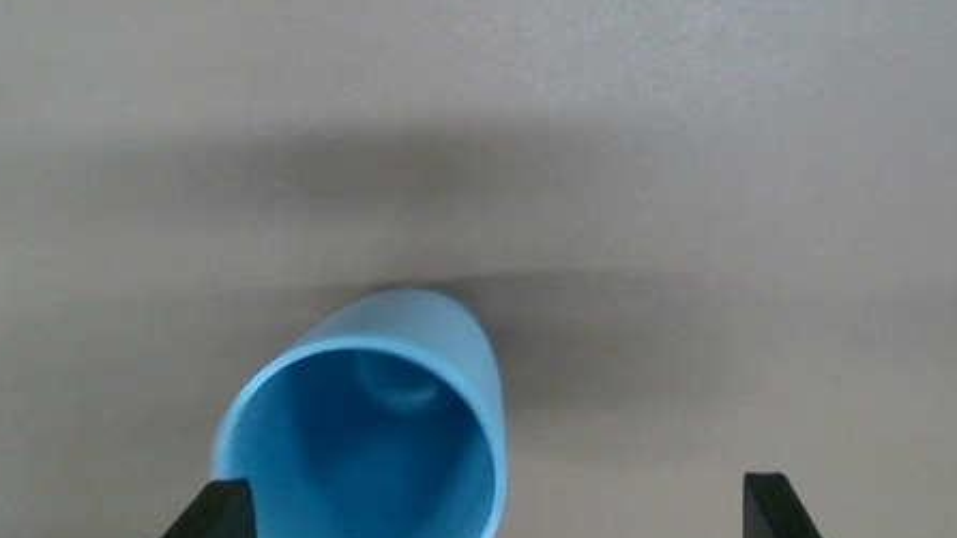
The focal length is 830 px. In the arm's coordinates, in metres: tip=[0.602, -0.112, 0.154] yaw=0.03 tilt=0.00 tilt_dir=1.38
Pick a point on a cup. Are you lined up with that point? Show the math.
Cup: at (367, 476)
Spot straight below the gripper: (522, 301)
Offset right in the image ≈ -0.051 m
Offset up in the image ≈ -0.048 m
Image right, in the arm's axes = (cos(yaw), sin(yaw)) = (cos(0.03), sin(0.03)) = (1.000, 0.030)
Image up, in the arm's axes = (-sin(yaw), cos(yaw)) = (-0.030, 1.000)
Move = offset right · image right + offset up · image up = -0.051 · (1.000, 0.030) + (-0.048) · (-0.030, 1.000) = (-0.050, -0.050) m
Goal = tip + move = (0.602, -0.112) + (-0.050, -0.050) = (0.552, -0.162) m
Length of the move = √((-0.050)² + (-0.050)²) = 0.071 m
Lined up (within 0.02 m)? 0.071 ≥ 0.02, so no
